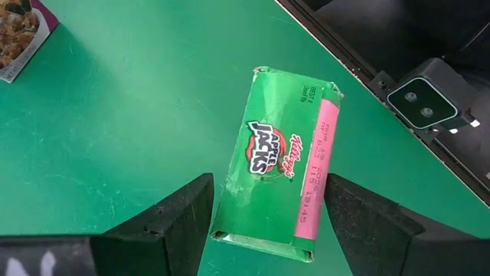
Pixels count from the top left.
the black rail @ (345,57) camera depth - 24.5 centimeters
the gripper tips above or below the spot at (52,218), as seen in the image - above
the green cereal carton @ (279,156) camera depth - 9.5 centimeters
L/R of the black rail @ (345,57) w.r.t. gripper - right
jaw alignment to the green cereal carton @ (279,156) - right by 0.2 centimeters, up by 1.7 centimeters
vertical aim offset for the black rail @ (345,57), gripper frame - up by 4.9 centimeters
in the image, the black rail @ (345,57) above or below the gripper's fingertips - above
